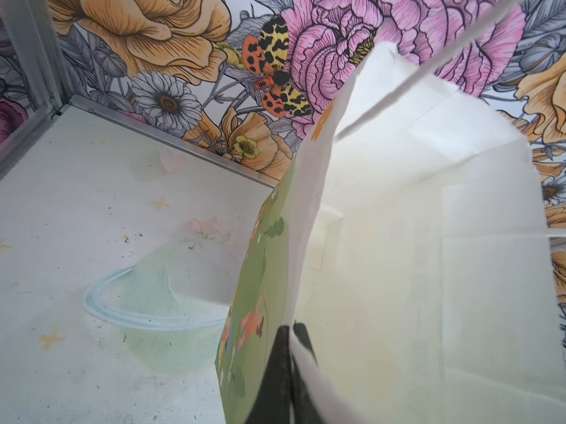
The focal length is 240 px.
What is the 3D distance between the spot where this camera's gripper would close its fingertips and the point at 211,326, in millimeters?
348

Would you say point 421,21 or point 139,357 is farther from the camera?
point 139,357

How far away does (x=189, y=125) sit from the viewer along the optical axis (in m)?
0.51

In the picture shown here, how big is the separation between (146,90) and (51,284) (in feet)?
1.09

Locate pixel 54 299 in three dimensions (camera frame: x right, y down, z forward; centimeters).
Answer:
(-30.2, 10.9, 33.2)

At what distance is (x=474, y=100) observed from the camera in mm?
155

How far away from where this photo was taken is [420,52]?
334mm

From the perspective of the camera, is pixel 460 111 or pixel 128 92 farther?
pixel 128 92

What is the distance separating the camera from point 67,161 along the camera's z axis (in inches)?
15.94

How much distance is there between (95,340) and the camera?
333mm

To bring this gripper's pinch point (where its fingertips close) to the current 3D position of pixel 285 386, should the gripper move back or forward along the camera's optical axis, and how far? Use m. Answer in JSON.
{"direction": "back", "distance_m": 0.029}

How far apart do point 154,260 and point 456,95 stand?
0.43 meters

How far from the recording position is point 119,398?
0.32 meters

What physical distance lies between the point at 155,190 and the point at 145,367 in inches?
10.44

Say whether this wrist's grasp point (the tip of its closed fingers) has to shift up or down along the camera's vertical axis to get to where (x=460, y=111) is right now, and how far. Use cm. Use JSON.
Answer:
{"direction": "up", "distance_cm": 11.4}

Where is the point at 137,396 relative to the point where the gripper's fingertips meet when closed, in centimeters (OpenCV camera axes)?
(-19.4, 17.9, 23.3)

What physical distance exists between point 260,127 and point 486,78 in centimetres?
38.5

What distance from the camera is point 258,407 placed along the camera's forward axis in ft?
0.20

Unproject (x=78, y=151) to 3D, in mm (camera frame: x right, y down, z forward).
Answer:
(-349, -97, 419)

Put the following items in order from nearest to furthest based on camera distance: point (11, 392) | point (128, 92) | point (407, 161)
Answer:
point (407, 161)
point (11, 392)
point (128, 92)

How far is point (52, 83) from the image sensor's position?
1.436ft

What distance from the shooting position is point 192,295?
0.40 metres

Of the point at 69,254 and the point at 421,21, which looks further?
the point at 69,254

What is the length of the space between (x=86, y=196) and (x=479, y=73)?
2.105 ft

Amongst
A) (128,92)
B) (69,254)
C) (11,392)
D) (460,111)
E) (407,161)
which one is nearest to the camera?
(460,111)

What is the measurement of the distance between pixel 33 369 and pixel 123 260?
142 millimetres

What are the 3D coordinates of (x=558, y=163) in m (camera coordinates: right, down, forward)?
(0.553, -0.091, 0.453)
